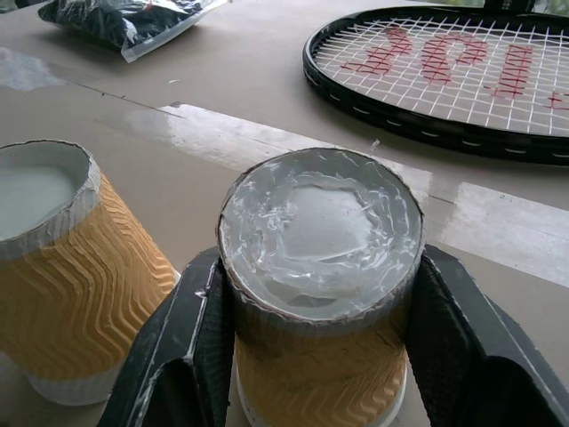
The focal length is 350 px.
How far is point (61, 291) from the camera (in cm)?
10.2
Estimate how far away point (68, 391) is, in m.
0.126
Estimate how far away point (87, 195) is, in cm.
10.3
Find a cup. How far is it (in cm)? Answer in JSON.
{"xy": [320, 231], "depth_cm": 8.3}
